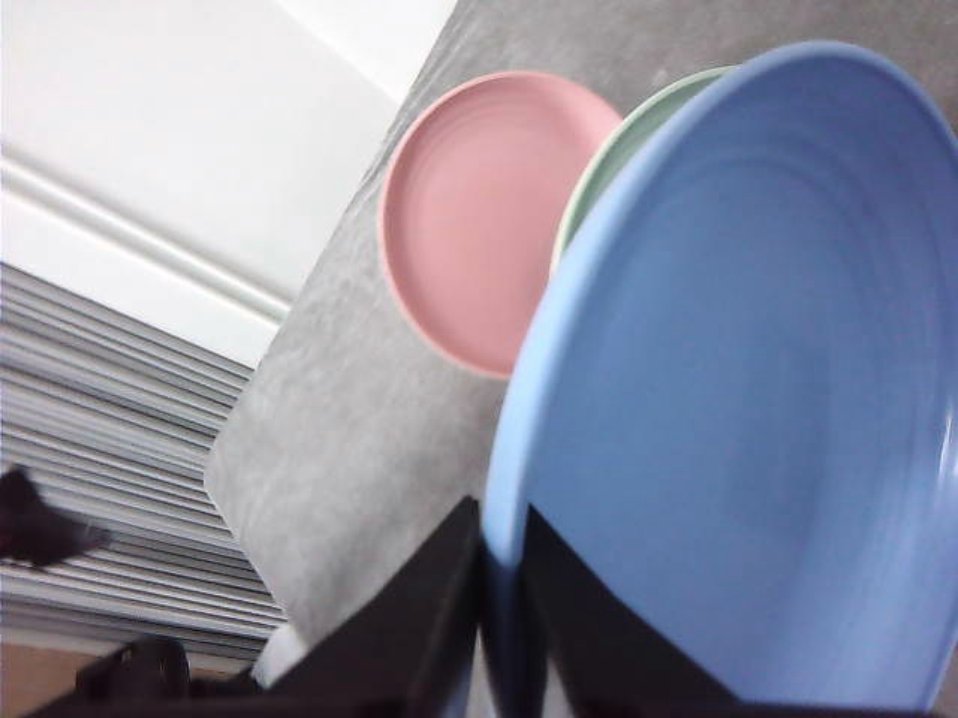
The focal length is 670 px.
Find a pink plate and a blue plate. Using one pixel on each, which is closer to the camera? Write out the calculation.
Pink plate: pixel (484, 171), depth ≈ 44.6 cm
Blue plate: pixel (729, 422), depth ≈ 14.7 cm
Depths: 14.7 < 44.6
Closer: blue plate
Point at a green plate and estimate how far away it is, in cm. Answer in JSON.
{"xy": [650, 115], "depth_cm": 28.5}
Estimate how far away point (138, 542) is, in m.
1.544
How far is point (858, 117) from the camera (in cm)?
14.5
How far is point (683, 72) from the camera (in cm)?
55.9
